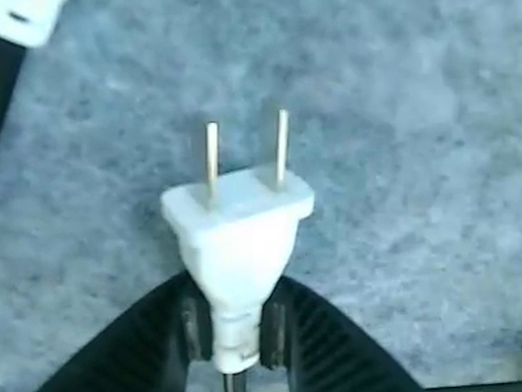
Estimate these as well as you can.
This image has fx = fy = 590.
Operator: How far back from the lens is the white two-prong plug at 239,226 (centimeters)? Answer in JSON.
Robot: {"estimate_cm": 10.1}
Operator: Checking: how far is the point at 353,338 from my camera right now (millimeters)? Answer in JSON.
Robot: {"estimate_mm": 105}
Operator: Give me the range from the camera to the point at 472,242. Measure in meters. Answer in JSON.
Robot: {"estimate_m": 0.126}
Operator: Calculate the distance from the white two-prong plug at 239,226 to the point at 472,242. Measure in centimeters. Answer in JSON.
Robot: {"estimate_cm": 5.5}
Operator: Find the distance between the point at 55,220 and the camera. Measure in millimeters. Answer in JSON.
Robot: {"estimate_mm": 121}
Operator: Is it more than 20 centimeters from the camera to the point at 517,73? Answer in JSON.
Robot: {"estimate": false}
